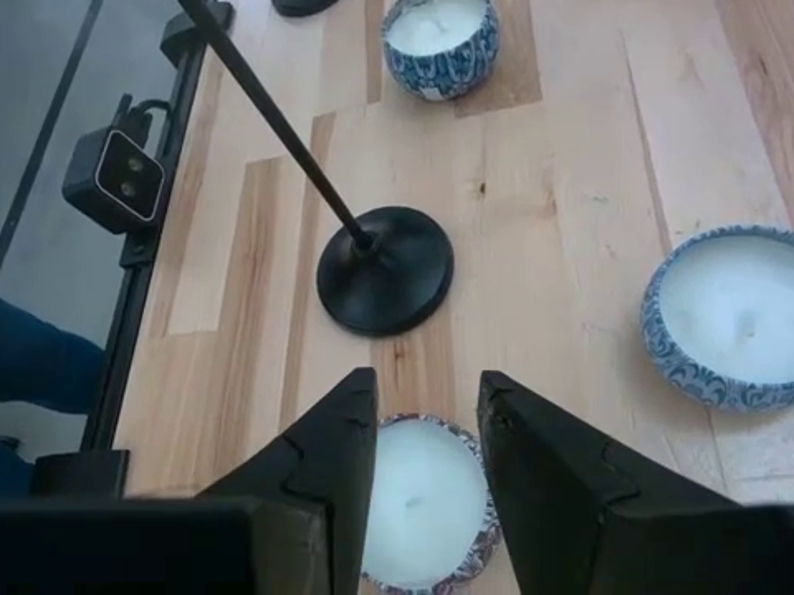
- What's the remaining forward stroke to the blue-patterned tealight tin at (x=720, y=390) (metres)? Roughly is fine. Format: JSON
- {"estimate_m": 0.06}
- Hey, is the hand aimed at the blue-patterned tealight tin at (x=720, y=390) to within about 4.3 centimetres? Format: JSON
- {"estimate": false}
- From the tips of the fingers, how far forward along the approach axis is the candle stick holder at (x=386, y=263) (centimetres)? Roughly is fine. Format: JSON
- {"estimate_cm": 15}
